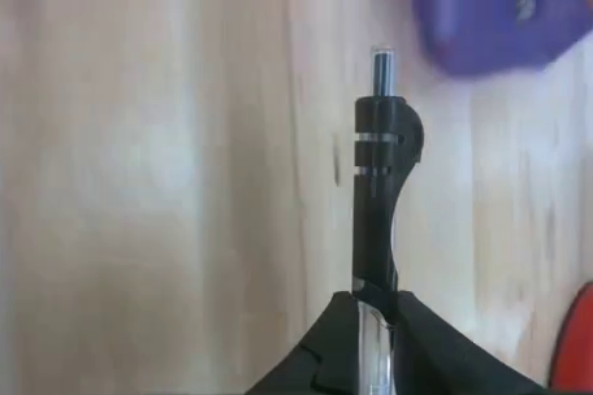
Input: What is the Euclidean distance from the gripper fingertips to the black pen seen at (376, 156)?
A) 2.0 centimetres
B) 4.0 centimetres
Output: B
